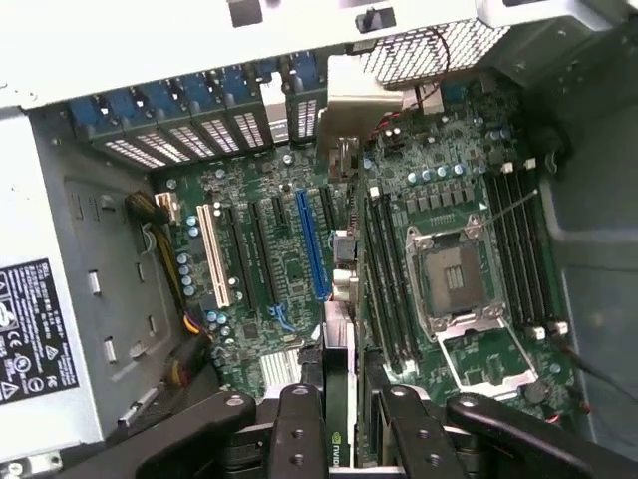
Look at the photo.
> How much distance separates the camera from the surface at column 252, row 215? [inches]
Its depth is about 12.9in.
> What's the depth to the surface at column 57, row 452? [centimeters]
Approximately 19.0cm.
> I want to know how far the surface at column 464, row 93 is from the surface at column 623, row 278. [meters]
Best guess: 0.190m.
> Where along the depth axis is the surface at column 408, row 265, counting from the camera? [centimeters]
The camera is 34.0cm from the surface at column 408, row 265.
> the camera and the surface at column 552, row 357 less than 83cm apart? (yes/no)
yes
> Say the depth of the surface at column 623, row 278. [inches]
10.9in.
